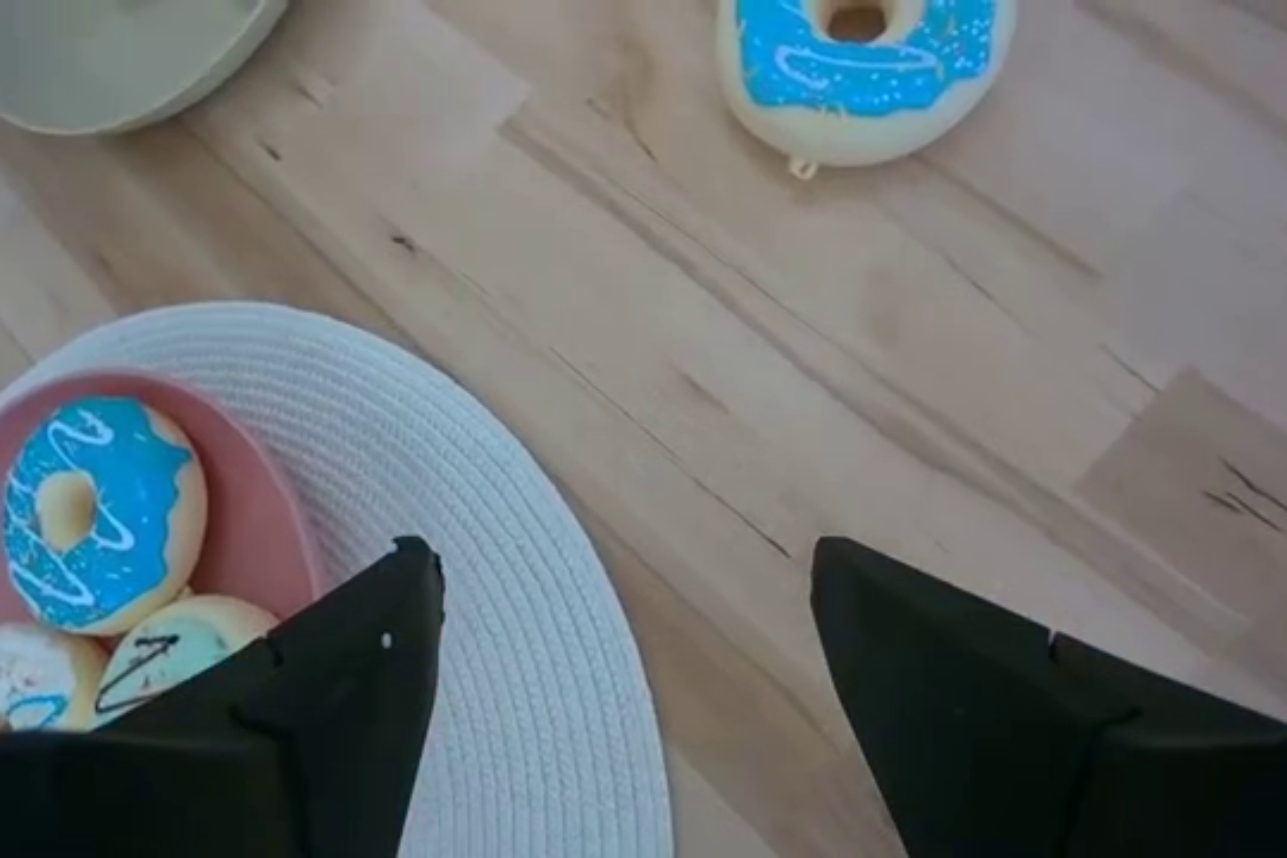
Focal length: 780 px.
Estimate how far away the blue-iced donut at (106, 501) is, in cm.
26.8
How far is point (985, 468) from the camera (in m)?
0.22
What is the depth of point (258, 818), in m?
0.06
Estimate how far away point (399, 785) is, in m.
0.09
